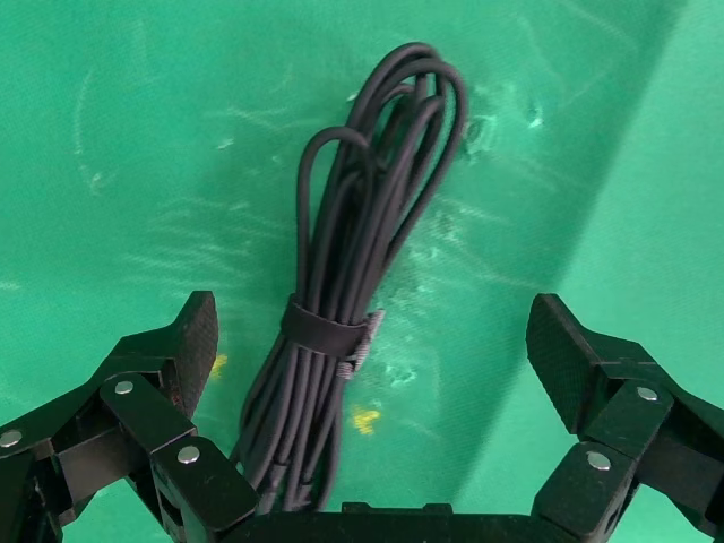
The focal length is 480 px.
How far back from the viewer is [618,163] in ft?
0.57

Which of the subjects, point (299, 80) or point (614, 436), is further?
point (299, 80)

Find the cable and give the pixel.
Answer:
(353, 260)

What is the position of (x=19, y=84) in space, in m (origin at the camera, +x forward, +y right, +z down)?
(0.163, -0.117, -0.064)

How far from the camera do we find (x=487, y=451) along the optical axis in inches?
8.15

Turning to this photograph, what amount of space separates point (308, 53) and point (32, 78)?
0.10 metres

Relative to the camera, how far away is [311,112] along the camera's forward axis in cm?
16.7

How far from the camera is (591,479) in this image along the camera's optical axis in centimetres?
8.2

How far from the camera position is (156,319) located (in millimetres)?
189

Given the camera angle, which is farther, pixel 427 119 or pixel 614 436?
pixel 427 119

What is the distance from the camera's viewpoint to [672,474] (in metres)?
0.11

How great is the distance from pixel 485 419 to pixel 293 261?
102 mm

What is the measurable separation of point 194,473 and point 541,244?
147 millimetres

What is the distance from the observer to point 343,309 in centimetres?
15.8

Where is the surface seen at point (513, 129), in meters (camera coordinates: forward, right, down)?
(0.170, 0.052, -0.049)

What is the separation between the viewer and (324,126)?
16.9 cm

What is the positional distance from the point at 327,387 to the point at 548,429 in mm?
99
